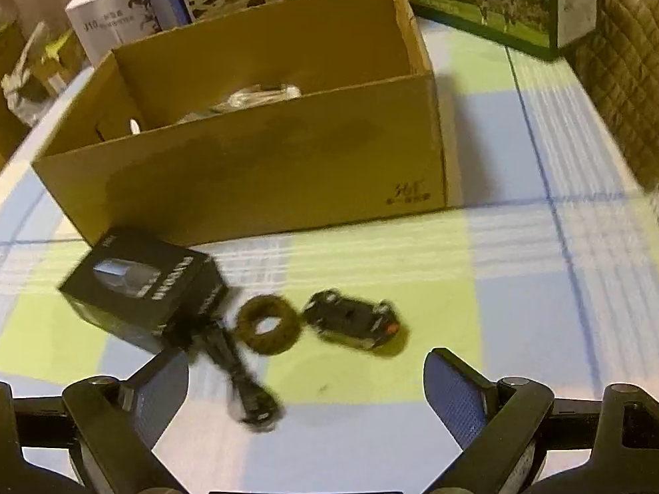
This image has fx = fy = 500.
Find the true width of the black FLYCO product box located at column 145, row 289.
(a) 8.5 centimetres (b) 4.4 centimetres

(a) 8.5 centimetres

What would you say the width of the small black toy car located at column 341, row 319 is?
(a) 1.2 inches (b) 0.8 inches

(a) 1.2 inches

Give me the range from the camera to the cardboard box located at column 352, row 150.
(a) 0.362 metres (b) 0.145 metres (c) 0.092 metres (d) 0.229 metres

(a) 0.362 metres

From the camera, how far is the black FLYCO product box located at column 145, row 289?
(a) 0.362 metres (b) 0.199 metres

(a) 0.362 metres

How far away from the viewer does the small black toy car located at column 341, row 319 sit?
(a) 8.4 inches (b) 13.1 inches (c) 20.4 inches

(b) 13.1 inches

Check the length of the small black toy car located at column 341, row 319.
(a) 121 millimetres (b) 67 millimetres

(b) 67 millimetres

